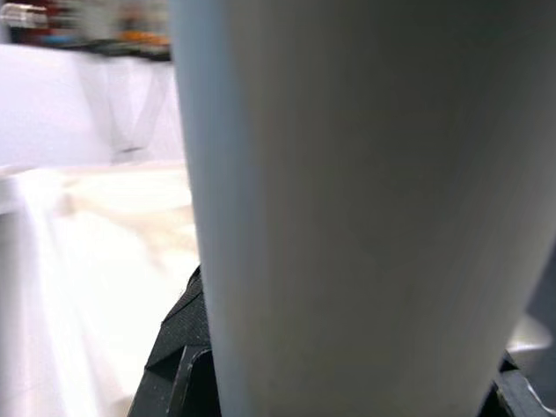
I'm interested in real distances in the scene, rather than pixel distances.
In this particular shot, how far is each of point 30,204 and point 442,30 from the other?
37.8cm

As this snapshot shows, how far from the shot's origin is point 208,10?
0.048 metres

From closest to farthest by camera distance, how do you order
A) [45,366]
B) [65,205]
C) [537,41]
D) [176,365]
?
1. [537,41]
2. [176,365]
3. [45,366]
4. [65,205]

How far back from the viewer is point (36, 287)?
0.231 meters

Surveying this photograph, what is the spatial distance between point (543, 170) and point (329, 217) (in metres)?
0.030

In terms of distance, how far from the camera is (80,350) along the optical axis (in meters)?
0.200

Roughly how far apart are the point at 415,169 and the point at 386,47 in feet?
0.052

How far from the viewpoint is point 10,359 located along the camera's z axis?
17.9 cm

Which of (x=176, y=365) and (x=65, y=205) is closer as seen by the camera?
(x=176, y=365)

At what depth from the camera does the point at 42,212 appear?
1.057 feet

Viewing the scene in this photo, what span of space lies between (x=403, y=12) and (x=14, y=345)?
9.05 inches

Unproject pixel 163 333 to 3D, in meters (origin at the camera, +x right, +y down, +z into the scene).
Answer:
(-0.022, 0.024, 0.070)

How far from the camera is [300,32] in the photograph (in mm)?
45

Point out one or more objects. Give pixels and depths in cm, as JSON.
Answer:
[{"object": "leg", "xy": [349, 218], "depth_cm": 4.9}]

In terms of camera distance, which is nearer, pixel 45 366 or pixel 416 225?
pixel 416 225

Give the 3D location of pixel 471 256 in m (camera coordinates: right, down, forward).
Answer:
(0.027, 0.007, 0.049)

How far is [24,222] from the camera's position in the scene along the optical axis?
300 mm

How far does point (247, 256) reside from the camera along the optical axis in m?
0.055
